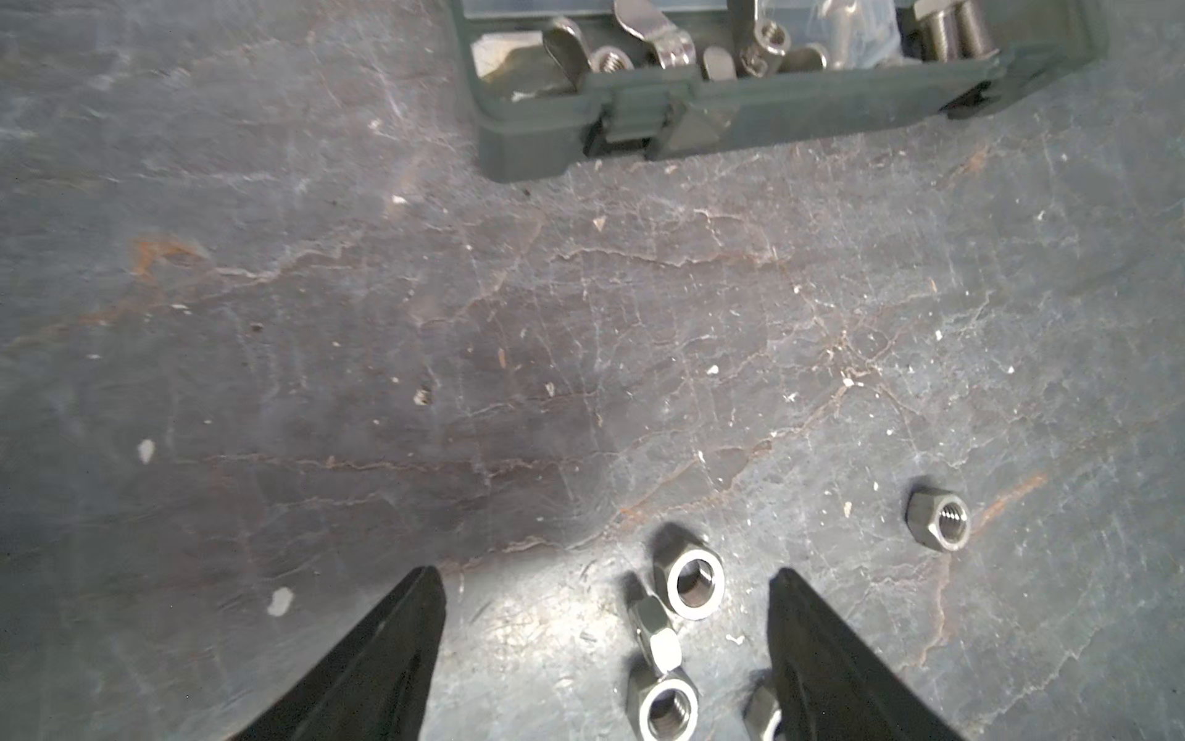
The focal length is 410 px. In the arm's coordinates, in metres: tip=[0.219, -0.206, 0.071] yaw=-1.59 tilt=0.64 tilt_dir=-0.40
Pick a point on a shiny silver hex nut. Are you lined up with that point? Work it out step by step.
Shiny silver hex nut: at (935, 515)
Spot straight below the gripper: (550, 523)
Error right in the picture ≈ 0.173 m
Error up in the picture ≈ -0.006 m
Picture right, in the arm's axes = (cos(yaw), sin(yaw)) = (cos(-1.59), sin(-1.59)) = (-0.019, -1.000)
Picture up, in the arm's axes = (-sin(yaw), cos(yaw)) = (1.000, -0.019)
Move = error right · picture right + error up · picture up = 0.173 · (-0.019, -1.000) + (-0.006) · (1.000, -0.019) = (-0.009, -0.173) m
Goal = tip + move = (0.219, -0.206) + (-0.009, -0.173) = (0.210, -0.379) m
Length of the move = √((-0.009)² + (-0.173)²) = 0.173 m
Lined up (within 0.02 m)? 0.173 ≥ 0.02, so no
